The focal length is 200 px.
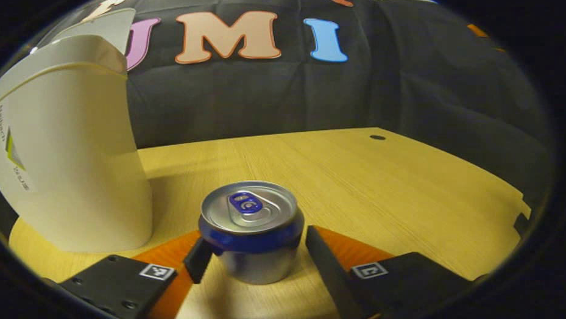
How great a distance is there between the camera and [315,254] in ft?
0.396

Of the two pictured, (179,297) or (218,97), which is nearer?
(179,297)

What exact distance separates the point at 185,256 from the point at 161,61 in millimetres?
639

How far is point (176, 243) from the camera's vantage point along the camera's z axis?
0.101 meters

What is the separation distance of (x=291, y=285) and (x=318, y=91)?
66.1 cm

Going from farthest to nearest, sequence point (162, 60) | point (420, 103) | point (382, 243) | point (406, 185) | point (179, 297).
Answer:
1. point (420, 103)
2. point (162, 60)
3. point (406, 185)
4. point (382, 243)
5. point (179, 297)

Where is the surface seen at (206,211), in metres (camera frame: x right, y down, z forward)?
(-0.048, 0.038, 0.111)

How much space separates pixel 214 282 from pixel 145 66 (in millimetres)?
669

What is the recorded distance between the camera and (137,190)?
0.172m

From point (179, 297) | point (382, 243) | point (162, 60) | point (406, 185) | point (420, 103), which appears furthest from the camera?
point (420, 103)

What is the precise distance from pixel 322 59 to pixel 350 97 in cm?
18.9

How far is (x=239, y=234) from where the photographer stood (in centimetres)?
9.7

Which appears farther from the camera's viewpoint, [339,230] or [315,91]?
[315,91]

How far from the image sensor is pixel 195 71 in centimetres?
50.9

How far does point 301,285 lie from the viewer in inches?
4.95

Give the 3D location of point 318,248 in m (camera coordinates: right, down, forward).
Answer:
(0.026, 0.069, 0.118)

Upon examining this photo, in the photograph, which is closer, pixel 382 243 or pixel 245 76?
pixel 382 243

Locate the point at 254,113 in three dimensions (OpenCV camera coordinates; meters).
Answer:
(-0.099, -0.187, 0.657)

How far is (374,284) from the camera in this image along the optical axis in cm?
5.7

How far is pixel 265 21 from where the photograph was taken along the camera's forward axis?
0.482 meters

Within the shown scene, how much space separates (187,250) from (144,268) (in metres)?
0.037

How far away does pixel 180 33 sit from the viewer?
1.360ft

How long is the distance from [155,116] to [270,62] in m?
0.449
